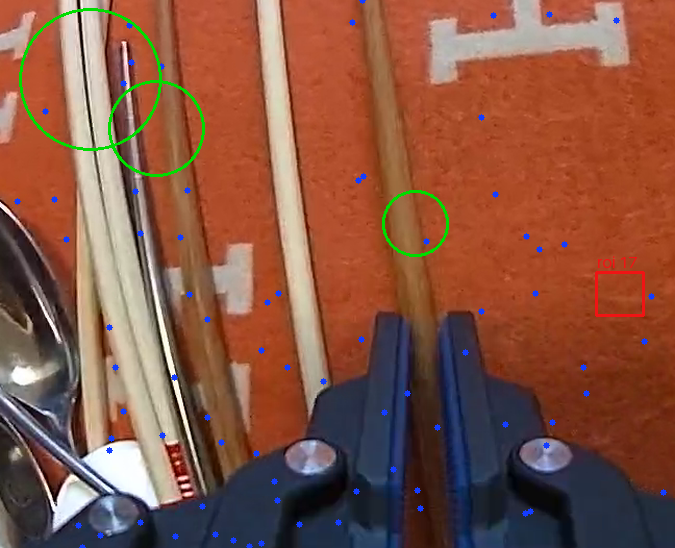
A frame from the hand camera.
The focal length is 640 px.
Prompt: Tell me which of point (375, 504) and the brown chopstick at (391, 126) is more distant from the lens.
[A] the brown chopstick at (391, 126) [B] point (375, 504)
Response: A

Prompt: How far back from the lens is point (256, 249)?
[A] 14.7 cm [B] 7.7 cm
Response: A

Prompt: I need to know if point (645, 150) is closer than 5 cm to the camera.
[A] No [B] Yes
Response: A

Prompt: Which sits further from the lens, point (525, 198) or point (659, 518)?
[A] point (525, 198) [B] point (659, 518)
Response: A

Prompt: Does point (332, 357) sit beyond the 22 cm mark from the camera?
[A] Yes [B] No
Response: B

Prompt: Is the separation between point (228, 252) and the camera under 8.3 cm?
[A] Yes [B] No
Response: B

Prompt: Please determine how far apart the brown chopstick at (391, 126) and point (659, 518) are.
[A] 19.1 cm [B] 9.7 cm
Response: B

